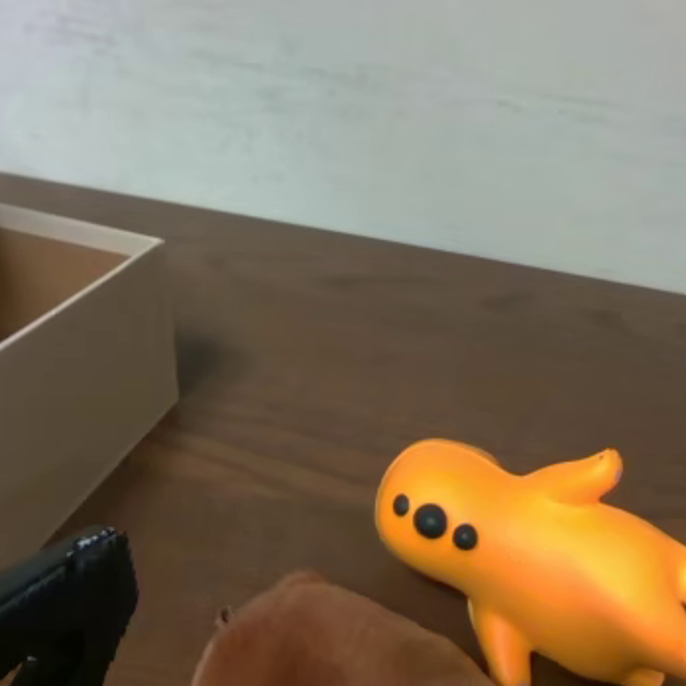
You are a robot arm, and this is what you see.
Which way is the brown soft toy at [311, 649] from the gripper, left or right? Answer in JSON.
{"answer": "left"}
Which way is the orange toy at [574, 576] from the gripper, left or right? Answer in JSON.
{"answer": "right"}
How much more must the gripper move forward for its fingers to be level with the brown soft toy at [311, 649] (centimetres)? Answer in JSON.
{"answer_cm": 6.6}
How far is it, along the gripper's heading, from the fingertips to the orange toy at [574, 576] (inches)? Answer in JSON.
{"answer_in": 4.3}
